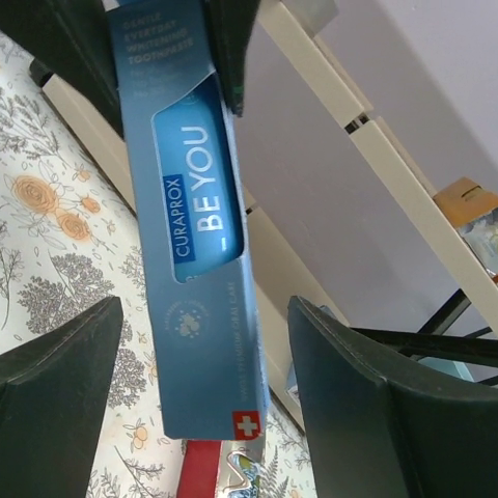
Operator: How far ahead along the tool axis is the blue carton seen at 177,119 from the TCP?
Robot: The blue carton seen at 177,119 is 5.0cm ahead.
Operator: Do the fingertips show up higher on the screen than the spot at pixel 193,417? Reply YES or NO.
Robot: YES.
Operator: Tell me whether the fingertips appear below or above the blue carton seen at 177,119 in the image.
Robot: The fingertips appear below the blue carton seen at 177,119 in the image.
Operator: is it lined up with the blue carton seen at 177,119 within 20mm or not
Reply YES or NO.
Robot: NO
